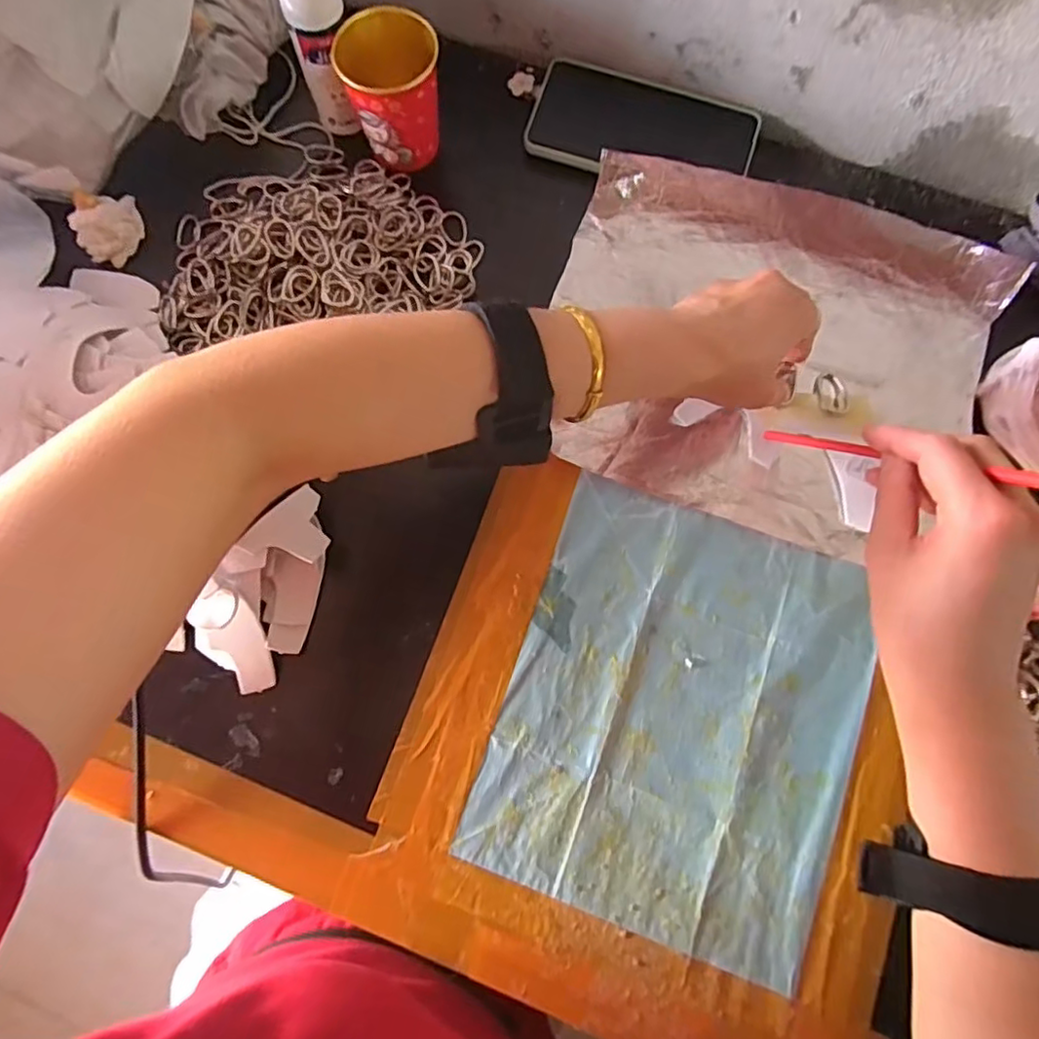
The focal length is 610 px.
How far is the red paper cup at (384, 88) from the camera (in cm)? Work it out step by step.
Endpoints: (389, 5), (392, 169)
Physical size ~ 11.4 cm
Apparent size = sqrt((392 - 389)**2 + (169 - 5)**2) = 164 px
Depth = focal length * physical size / apparent size = 610 * 11.4 / 164 = 42.4 cm
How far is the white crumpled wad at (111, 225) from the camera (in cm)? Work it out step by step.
Endpoints: (117, 198), (117, 269)
Physical size ~ 5.0 cm
Apparent size = 269 - 198 = 71 px
Depth = focal length * physical size / apparent size = 610 * 5.0 / 71 = 43.0 cm
